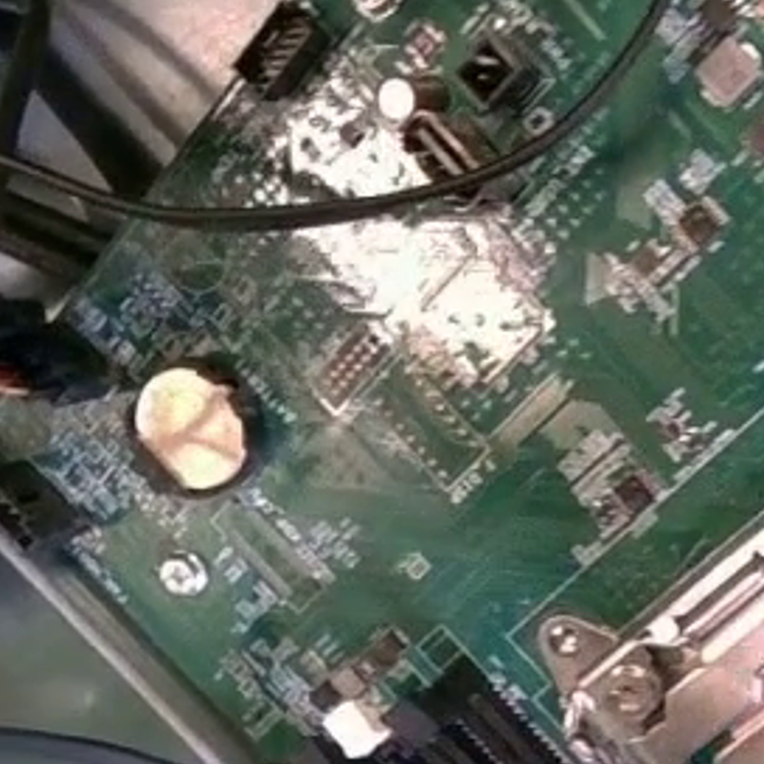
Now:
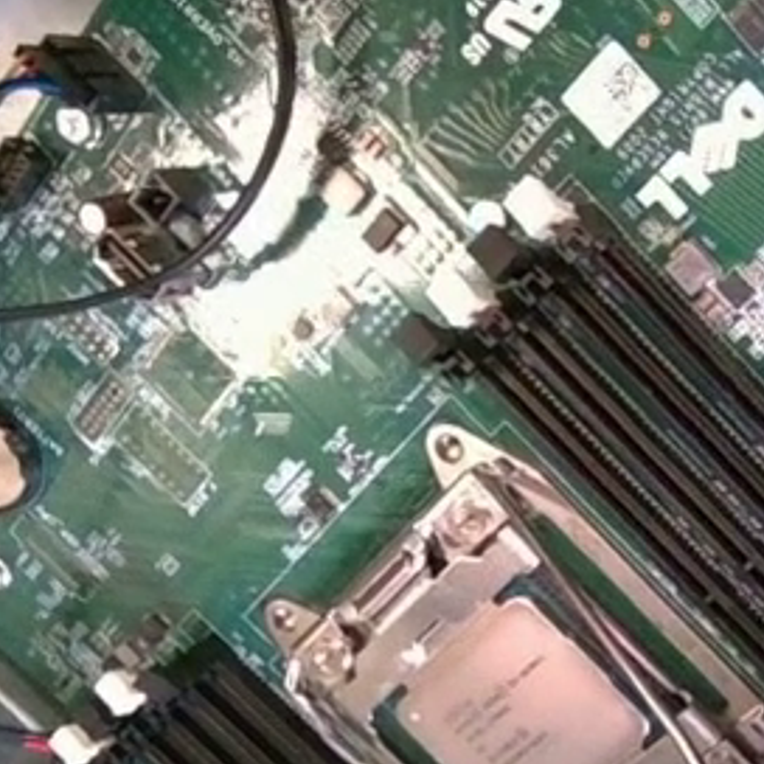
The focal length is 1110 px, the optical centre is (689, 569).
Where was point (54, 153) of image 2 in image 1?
[335, 26]
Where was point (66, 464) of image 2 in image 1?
[295, 435]
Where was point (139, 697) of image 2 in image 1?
[380, 735]
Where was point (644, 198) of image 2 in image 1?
out of view
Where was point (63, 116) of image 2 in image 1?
out of view
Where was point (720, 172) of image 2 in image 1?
out of view
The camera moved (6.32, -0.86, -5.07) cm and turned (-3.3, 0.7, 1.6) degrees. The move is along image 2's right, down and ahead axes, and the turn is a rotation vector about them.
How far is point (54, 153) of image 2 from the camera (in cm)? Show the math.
In image 1: (335, 26)
Lens distortion: too large to triangulate
Estimated depth ≈ 20.6 cm
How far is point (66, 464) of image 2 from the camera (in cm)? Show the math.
In image 1: (295, 435)
Lens distortion: small
Without the rotation = (295, 435) rotated by (3.3, -0.7, -1.6) degrees = (272, 380)
Disparity in x = 272 - 66 = 206 px
Pixels from centre = 272 - 689 = -417 px
Depth = (focal length * move right - pixels from centre * move ahead) / disparity = (1110 * 6.32 - (-417) * (-5.07)) / 206 = (7015.2 - 2114.19) / 206 = 4901.01 / 206 = 23.8 cm
